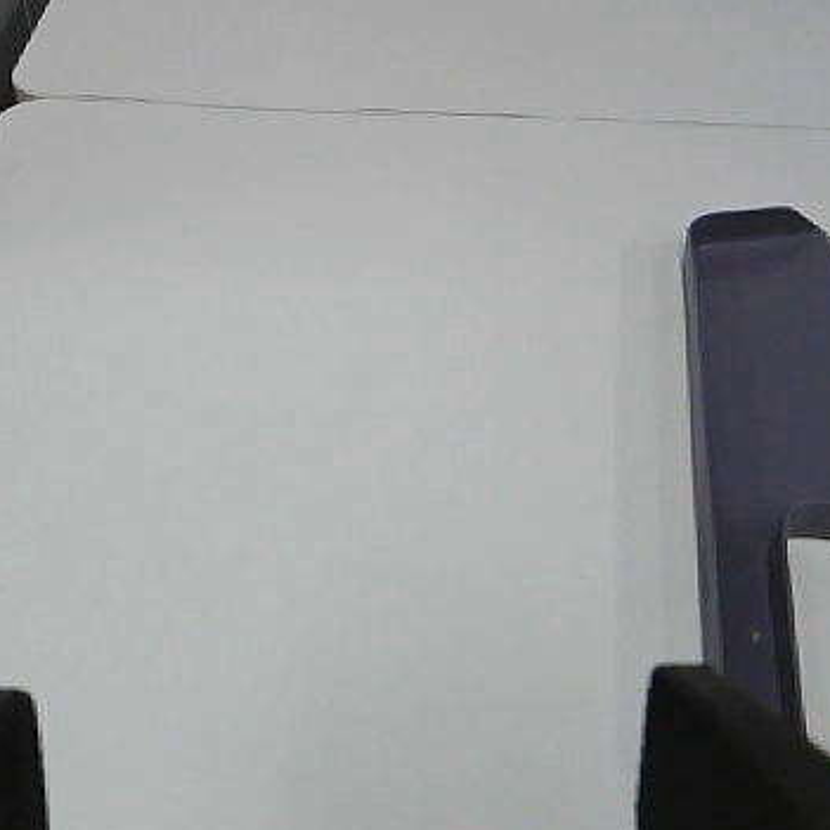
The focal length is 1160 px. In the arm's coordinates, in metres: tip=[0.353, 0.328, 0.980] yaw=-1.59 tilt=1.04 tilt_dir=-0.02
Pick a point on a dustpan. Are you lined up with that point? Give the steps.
Dustpan: pixel (807, 422)
Spot straight below the gripper: below the picture
Gap right in the picture: about 0.206 m
Gap up in the picture: about 0.266 m
Picture right, in the arm's axes = (cos(yaw), sin(yaw)) = (cos(-1.59), sin(-1.59)) = (-0.019, -1.000)
Picture up, in the arm's axes = (-sin(yaw), cos(yaw)) = (1.000, -0.019)
Move = gap right * picture right + gap up * picture up = 0.206 * (-0.019, -1.000) + 0.266 * (1.000, -0.019) = (0.262, -0.211) m
Target = tip + move = (0.353, 0.328) + (0.262, -0.211) = (0.615, 0.117) m
Distance to move = sqrt(0.262^2 + (-0.211)^2) = 0.336 m
Lined up (within 0.02 m)? 0.336 >= 0.02, so no
